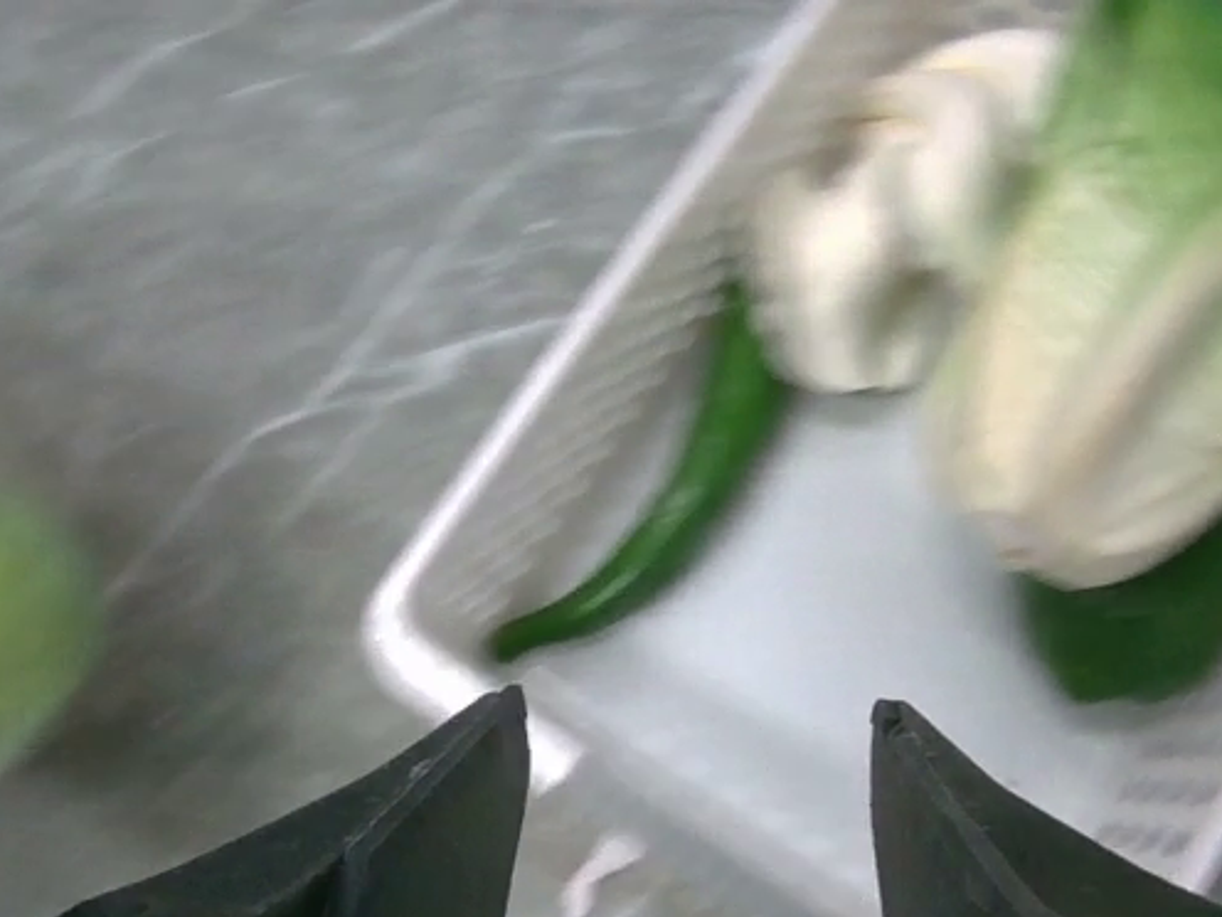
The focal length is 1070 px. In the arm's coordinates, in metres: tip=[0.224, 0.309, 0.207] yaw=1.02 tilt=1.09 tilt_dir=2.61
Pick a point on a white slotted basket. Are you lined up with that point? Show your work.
White slotted basket: pixel (718, 762)
Spot straight below the gripper: (740, 778)
Error right in the image ≈ -0.008 m
Error up in the image ≈ 0.005 m
Image right, in the arm's axes = (cos(yaw), sin(yaw)) = (cos(1.02), sin(1.02)) = (0.523, 0.852)
Image up, in the arm's axes = (-sin(yaw), cos(yaw)) = (-0.852, 0.523)
Move = error right · image right + error up · image up = -0.008 · (0.523, 0.852) + 0.005 · (-0.852, 0.523) = (-0.008, -0.004) m
Goal = tip + move = (0.224, 0.309) + (-0.008, -0.004) = (0.216, 0.305) m
Distance to move = √((-0.008)² + (-0.004)²) = 0.009 m
Lined up (within 0.02 m)? 0.009 < 0.02, so yes
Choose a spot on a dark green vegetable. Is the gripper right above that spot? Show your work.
Dark green vegetable: pixel (1139, 634)
Spot straight below the gripper: (740, 778)
Error right in the image ≈ 0.111 m
Error up in the image ≈ 0.038 m
Image right, in the arm's axes = (cos(yaw), sin(yaw)) = (cos(1.02), sin(1.02)) = (0.523, 0.852)
Image up, in the arm's axes = (-sin(yaw), cos(yaw)) = (-0.852, 0.523)
Move = error right · image right + error up · image up = 0.111 · (0.523, 0.852) + 0.038 · (-0.852, 0.523) = (0.026, 0.114) m
Goal = tip + move = (0.224, 0.309) + (0.026, 0.114) = (0.250, 0.423) m
Distance to move = √(0.026² + 0.114²) = 0.117 m
Lined up (within 0.02 m)? 0.117 ≥ 0.02, so no
